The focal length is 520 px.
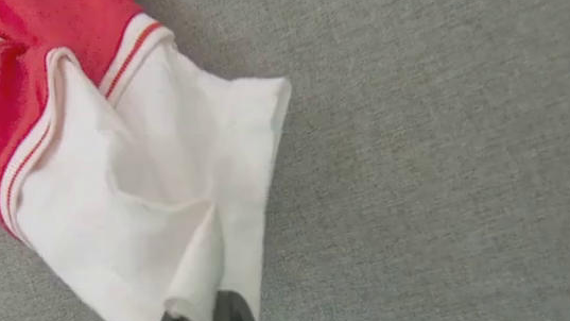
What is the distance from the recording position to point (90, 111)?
14.4 cm

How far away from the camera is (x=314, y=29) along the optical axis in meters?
0.184

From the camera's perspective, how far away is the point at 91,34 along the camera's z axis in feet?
0.581

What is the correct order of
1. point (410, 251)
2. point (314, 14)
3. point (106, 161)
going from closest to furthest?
point (106, 161) → point (410, 251) → point (314, 14)

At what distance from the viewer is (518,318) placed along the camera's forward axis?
0.495 ft

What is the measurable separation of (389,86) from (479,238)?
5.3 centimetres

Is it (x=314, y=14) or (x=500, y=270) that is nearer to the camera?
(x=500, y=270)

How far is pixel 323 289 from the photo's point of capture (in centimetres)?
16.4

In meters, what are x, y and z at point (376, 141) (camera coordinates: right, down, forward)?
(0.027, -0.005, 0.169)

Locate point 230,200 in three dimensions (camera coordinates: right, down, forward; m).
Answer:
(-0.014, 0.010, 0.137)

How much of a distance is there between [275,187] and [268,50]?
4.8cm

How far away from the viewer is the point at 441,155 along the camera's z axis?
0.163 m

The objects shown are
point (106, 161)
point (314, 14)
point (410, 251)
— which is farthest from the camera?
point (314, 14)

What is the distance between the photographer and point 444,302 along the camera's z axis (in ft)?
0.509

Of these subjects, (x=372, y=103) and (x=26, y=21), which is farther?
(x=26, y=21)

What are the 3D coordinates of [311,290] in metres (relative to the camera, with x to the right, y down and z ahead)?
(0.008, 0.041, 0.164)

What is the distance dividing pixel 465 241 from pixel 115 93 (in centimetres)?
11.2

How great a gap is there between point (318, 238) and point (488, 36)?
0.251 feet

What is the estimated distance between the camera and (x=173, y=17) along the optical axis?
0.660 ft

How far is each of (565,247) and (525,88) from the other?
1.78 inches

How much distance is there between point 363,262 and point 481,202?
37 millimetres

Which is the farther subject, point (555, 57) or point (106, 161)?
point (555, 57)

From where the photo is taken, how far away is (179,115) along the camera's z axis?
14.8 cm
